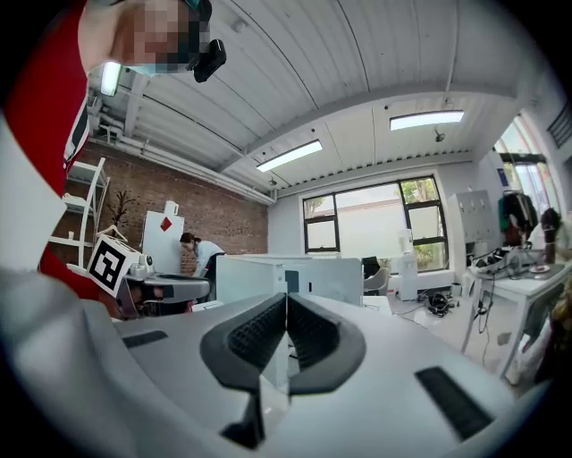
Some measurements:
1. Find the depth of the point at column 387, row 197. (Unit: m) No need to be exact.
2.64 m
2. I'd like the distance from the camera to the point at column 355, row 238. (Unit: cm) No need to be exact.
294 cm
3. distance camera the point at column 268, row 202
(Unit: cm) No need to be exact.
380 cm
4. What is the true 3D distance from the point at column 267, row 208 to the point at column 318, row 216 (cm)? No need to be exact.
160 cm
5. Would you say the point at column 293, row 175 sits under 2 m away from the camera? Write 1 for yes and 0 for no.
0
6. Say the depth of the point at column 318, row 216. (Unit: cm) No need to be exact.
348 cm
